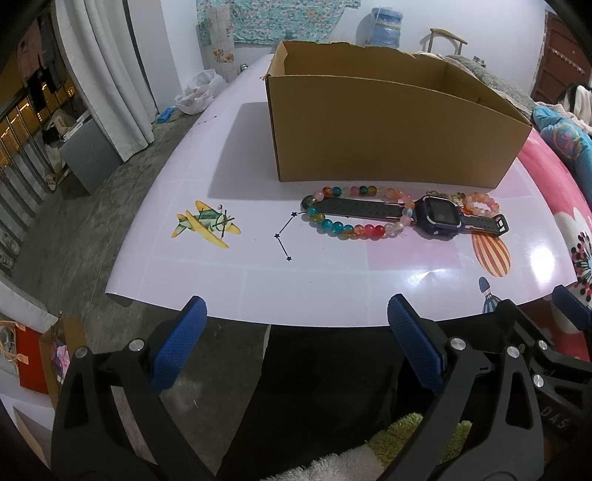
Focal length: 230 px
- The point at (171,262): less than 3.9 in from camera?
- nope
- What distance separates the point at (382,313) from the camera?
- 15.8 cm
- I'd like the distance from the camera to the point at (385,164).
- 21.0 cm
